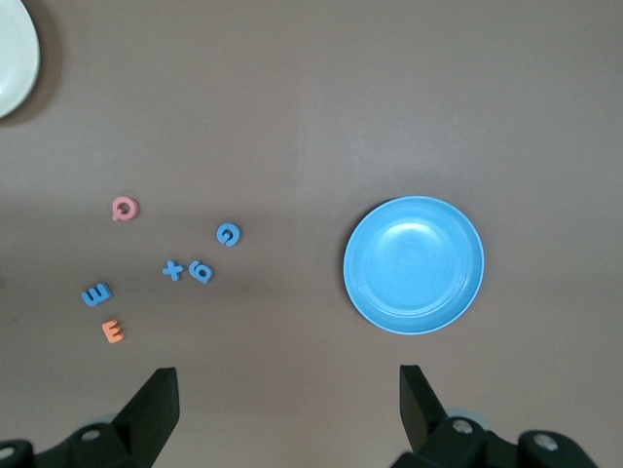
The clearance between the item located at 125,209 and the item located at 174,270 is 8cm.
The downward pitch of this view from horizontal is 83 degrees.
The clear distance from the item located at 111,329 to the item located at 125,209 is 15cm.
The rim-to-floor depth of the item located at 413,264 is 2cm.
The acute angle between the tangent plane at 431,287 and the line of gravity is 89 degrees.
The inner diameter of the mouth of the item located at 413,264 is 19cm.
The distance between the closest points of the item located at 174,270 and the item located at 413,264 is 23cm.
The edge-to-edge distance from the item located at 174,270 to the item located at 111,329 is 10cm.
